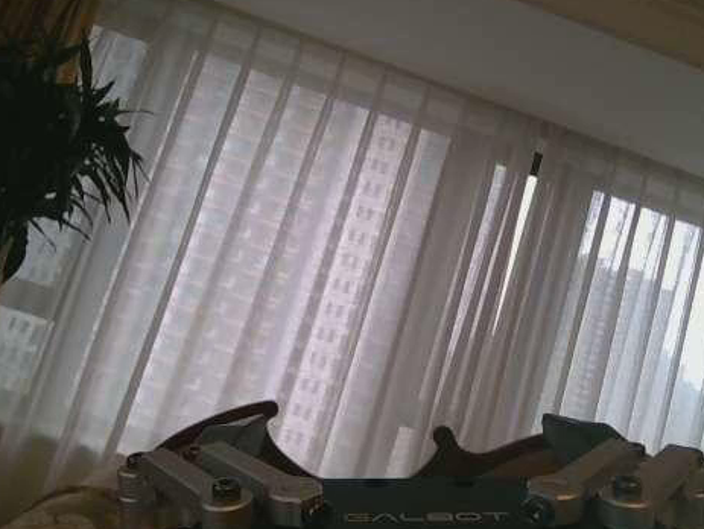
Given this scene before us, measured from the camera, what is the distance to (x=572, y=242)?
8.690ft

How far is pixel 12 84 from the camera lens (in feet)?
5.325

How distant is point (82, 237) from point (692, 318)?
265.5cm

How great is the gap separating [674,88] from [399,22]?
954 millimetres

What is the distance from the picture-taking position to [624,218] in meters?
2.693

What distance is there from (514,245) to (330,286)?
0.831 metres

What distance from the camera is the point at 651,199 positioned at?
272.0cm

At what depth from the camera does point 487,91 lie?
2428 mm

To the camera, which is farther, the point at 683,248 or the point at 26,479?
the point at 683,248

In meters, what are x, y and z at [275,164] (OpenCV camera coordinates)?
(-0.315, -0.414, 2.534)

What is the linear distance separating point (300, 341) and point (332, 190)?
64.4 centimetres

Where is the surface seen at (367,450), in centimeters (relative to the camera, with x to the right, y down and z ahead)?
(6.3, 75.6, 239.8)

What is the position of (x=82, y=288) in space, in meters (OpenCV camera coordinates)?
(-1.062, 0.095, 2.400)

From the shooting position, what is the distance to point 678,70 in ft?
6.035

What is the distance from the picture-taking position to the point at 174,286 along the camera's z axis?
2416 mm

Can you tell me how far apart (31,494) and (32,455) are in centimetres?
14.5

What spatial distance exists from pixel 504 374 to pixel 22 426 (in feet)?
6.333

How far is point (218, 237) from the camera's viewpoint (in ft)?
8.085

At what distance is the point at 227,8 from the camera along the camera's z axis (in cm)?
259.8
